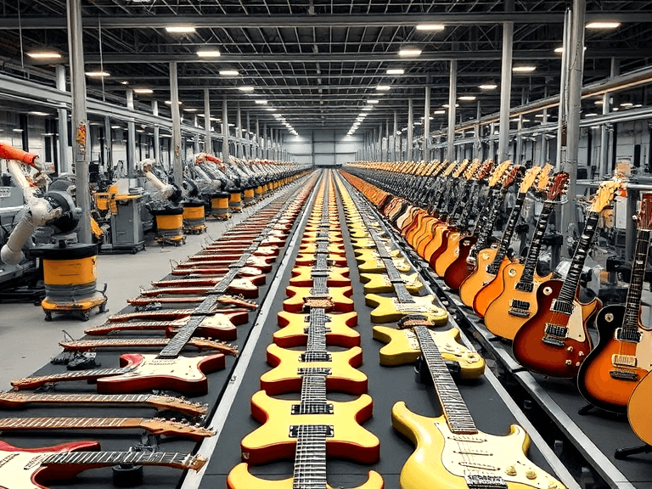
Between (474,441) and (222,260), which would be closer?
(474,441)

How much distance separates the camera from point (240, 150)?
112 feet

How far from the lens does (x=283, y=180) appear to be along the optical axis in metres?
32.6

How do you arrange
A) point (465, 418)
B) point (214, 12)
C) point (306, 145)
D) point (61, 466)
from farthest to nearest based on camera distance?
point (306, 145) > point (214, 12) > point (465, 418) > point (61, 466)

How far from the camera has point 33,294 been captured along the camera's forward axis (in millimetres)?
7639

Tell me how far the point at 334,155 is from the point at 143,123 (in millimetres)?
52950

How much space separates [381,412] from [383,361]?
0.67 metres

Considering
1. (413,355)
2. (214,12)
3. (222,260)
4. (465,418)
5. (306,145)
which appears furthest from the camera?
(306,145)

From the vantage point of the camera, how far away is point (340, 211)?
48.4 feet

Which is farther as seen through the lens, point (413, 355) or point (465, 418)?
point (413, 355)

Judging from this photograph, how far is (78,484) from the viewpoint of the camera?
2.19 metres

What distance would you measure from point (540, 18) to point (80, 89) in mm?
9252

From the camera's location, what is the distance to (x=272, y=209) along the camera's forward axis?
51.0 ft

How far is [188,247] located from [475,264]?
25.7 ft

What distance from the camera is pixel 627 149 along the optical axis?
25456mm

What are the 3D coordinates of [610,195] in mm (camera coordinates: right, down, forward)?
(1978, -339, 4183)

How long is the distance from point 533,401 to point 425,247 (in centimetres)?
439

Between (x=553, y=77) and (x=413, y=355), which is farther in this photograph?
(x=553, y=77)

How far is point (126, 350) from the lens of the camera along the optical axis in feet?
12.3

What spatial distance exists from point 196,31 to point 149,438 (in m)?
16.1

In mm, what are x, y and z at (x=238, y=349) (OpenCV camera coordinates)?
(-536, 645, 3702)

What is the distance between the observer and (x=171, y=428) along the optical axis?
8.05 feet

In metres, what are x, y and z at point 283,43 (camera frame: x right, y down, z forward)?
(-1.21, -5.64, 16.90)
